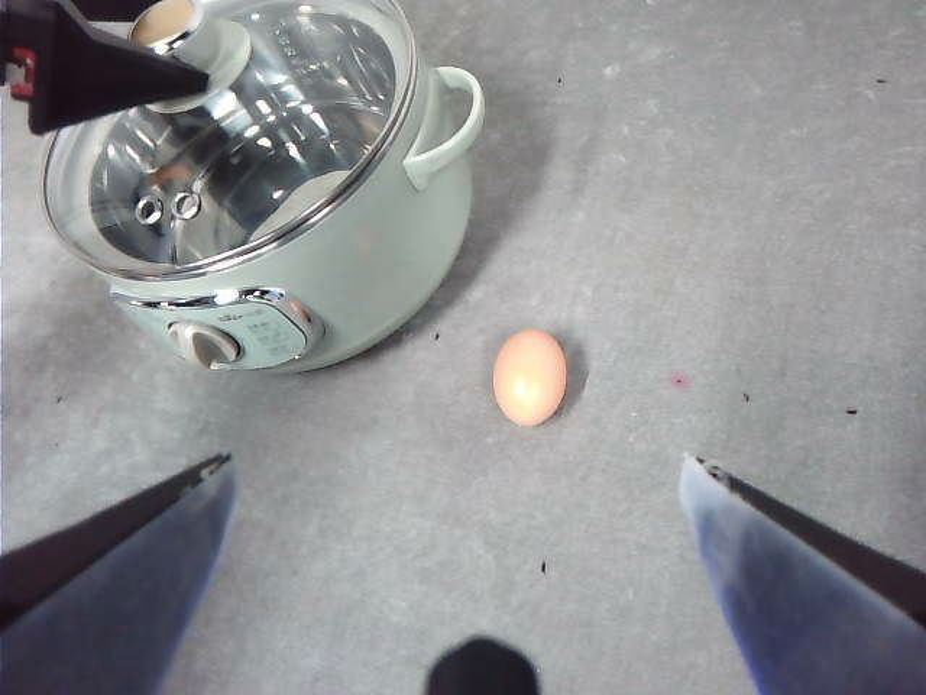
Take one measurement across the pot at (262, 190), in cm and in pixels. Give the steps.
Real size ~ 25.7 cm
Edges: (41, 186), (470, 186)
Size in the image = 470 - 41 = 429 px
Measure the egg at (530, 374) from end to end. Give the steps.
Real size ~ 5.7 cm
Edges: (530, 329), (530, 426)
Size in the image = 426 - 329 = 97 px
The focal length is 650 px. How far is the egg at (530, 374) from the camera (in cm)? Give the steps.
Depth = focal length * real size / size in the image = 650 * 5.7 / 97 = 38.2 cm
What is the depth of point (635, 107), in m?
0.483
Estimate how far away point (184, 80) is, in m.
0.341
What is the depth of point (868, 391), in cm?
35.2
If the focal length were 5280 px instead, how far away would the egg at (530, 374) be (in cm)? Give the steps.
Depth = focal length * real size / size in the image = 5280 * 5.7 / 97 = 310.3 cm
